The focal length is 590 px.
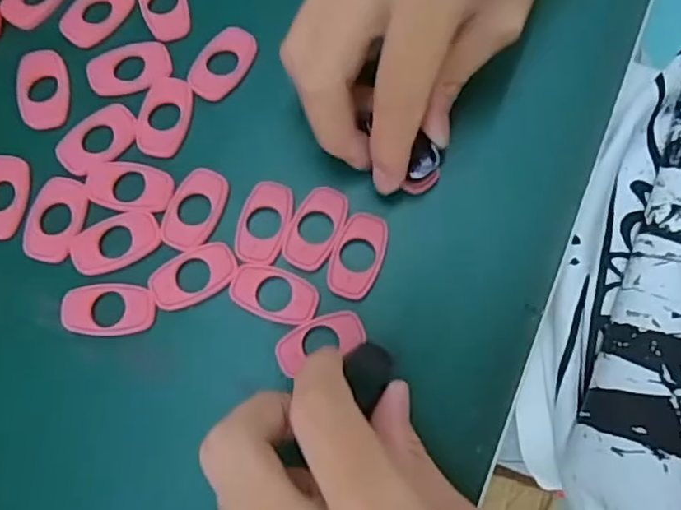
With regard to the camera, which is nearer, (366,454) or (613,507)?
(366,454)

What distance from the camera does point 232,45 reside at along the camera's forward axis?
243 mm

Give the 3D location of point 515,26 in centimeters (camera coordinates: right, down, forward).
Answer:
(6.0, -7.8, 20.1)

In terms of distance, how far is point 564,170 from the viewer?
227 millimetres

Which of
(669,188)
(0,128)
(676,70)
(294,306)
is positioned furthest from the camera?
(676,70)

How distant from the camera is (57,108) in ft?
0.782

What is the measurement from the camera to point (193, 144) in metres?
0.234

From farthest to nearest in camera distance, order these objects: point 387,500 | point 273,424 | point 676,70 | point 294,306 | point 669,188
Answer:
point 676,70 > point 669,188 > point 294,306 > point 273,424 > point 387,500

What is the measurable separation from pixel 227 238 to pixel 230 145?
39mm

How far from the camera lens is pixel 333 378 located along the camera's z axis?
163 mm

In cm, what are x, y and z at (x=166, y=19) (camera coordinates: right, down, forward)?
(-7.1, -9.7, 24.7)

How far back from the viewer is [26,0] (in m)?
0.251

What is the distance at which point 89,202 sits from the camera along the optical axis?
22.8 cm

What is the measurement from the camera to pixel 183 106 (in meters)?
0.238

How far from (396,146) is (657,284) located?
207 mm

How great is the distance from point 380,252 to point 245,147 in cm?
6.9

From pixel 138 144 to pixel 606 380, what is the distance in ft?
0.876

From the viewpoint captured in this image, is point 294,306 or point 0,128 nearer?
point 294,306

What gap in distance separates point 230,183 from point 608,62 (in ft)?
0.521

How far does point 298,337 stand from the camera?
213mm

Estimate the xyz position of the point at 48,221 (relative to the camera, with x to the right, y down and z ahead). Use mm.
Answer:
(-109, -13, 227)

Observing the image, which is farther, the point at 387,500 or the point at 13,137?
the point at 13,137

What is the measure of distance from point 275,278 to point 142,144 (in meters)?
0.075
